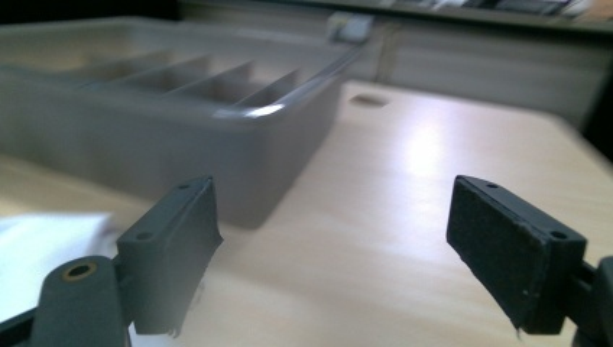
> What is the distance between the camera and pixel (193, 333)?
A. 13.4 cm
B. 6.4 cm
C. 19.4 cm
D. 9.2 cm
A
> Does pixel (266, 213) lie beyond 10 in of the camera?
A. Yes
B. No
B
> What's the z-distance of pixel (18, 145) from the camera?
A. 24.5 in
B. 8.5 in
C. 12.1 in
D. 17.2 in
B
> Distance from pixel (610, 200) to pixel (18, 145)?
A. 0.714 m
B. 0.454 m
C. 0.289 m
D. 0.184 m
B
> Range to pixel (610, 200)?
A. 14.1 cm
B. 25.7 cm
B
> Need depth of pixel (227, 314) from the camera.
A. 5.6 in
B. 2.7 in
A
